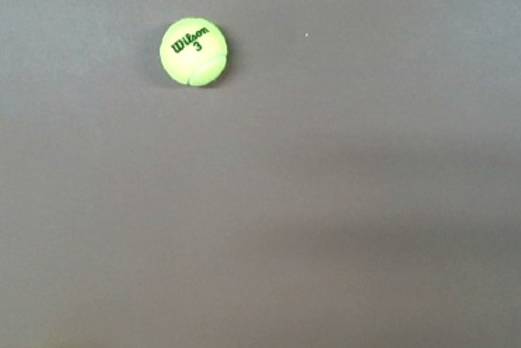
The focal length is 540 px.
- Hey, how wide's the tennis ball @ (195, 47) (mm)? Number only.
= 67
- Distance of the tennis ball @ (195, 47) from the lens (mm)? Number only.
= 534
